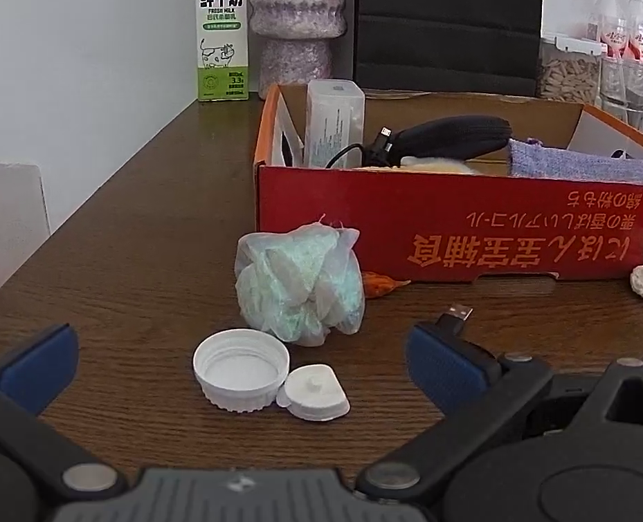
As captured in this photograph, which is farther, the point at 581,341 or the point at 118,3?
the point at 118,3

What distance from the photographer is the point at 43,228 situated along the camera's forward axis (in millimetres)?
941

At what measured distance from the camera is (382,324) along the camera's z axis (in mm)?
277

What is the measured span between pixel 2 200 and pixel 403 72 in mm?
818

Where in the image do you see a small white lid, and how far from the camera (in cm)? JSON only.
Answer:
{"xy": [314, 391], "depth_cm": 21.8}

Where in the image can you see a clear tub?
[333,123]

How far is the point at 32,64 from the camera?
0.772 m

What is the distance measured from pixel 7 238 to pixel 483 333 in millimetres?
1019

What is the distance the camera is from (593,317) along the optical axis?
285 millimetres

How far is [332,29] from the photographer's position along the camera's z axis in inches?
25.20

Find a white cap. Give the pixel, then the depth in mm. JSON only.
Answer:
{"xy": [242, 370], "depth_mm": 220}

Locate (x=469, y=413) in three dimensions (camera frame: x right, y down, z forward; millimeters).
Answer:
(25, 26, 82)

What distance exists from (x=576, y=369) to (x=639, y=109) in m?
0.543

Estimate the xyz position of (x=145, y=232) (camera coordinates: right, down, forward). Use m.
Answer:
(-0.124, -0.019, 0.352)

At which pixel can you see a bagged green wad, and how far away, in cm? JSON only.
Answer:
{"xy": [300, 283], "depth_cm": 22.2}

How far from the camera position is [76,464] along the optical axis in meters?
0.061

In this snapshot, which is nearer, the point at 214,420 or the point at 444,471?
the point at 444,471

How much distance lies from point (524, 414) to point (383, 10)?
0.641m

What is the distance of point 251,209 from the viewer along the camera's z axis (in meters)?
0.393

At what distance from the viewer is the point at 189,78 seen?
0.784 metres

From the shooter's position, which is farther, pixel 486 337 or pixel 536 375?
pixel 486 337
